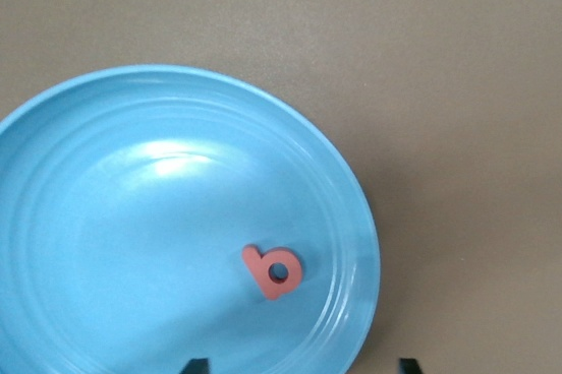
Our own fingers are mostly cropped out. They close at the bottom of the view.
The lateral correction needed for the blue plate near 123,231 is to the left.
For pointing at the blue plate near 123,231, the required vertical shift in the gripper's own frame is up.
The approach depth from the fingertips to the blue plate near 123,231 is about 0.04 m.
